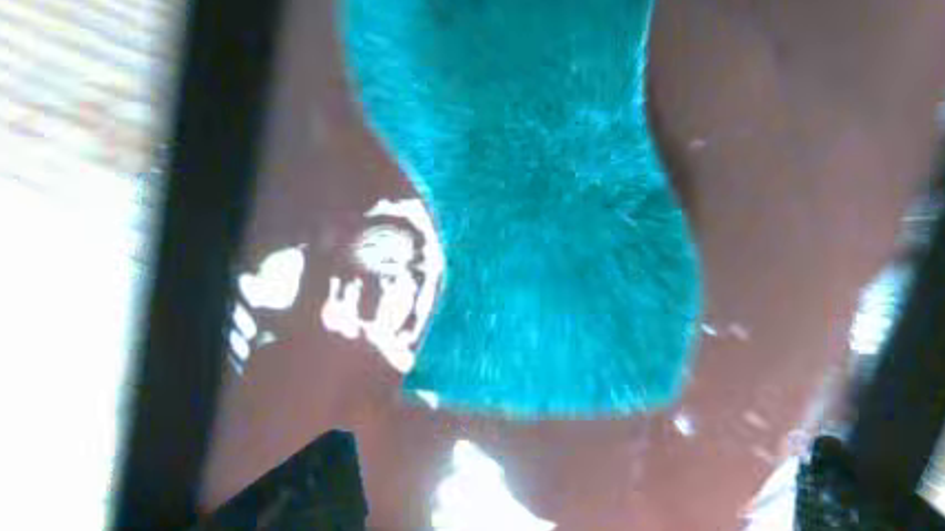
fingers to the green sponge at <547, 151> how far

9.2 cm

